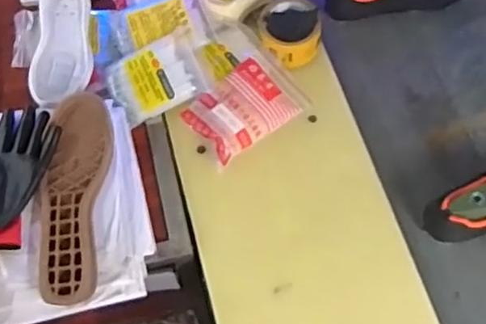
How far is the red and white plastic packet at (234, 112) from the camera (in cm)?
86.9
